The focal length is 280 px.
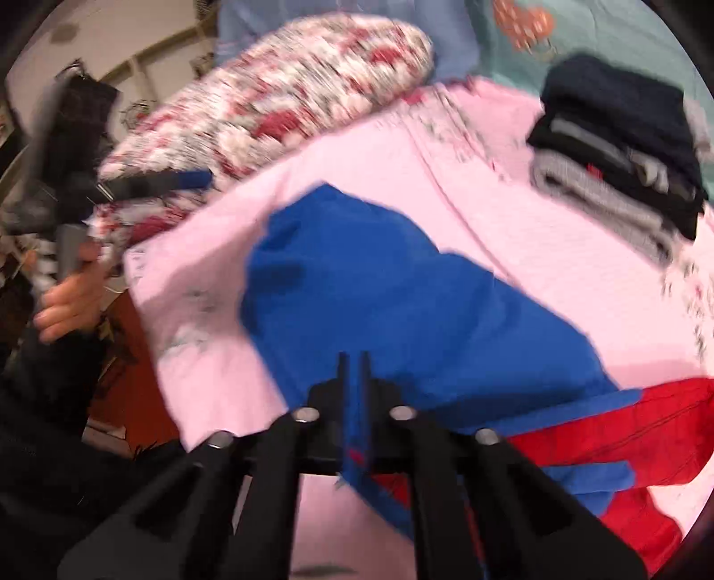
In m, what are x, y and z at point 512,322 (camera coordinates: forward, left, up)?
(0.158, -0.103, -0.020)

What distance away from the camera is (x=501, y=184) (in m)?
0.292

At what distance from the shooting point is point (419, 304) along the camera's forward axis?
178 millimetres

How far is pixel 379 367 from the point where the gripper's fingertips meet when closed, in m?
0.037

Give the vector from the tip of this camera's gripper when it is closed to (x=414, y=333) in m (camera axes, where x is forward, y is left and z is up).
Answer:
(0.040, -0.037, 0.010)

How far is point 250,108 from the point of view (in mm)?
350

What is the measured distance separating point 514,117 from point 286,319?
50.3cm

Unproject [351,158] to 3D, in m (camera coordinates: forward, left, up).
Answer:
(0.378, 0.003, 0.199)

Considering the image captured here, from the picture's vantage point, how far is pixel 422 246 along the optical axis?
213 mm

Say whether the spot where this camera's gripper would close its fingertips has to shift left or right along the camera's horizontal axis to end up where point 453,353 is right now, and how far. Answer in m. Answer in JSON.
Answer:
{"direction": "right", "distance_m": 0.059}

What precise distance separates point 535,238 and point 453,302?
156 millimetres

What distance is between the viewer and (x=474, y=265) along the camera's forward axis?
186 millimetres

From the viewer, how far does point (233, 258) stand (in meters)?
0.283

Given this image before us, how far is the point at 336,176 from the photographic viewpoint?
35.8cm

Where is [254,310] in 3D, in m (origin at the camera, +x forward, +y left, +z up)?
(0.205, 0.078, -0.015)

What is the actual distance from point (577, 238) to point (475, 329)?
0.205 metres

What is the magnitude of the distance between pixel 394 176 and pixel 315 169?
12.0 cm

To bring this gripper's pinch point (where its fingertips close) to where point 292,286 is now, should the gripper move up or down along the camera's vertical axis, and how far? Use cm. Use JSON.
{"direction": "up", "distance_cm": 4.1}

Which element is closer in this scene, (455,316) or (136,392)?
(455,316)

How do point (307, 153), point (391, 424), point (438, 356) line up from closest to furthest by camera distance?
point (391, 424), point (438, 356), point (307, 153)

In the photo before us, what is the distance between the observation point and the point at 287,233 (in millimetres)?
233

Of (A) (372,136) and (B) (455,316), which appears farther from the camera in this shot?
(A) (372,136)

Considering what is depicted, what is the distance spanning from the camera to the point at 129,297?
4.677 ft

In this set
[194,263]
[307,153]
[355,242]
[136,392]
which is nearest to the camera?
[355,242]

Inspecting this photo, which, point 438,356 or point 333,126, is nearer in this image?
point 438,356

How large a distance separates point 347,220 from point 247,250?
0.419ft

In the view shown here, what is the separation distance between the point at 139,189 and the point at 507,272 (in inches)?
12.37
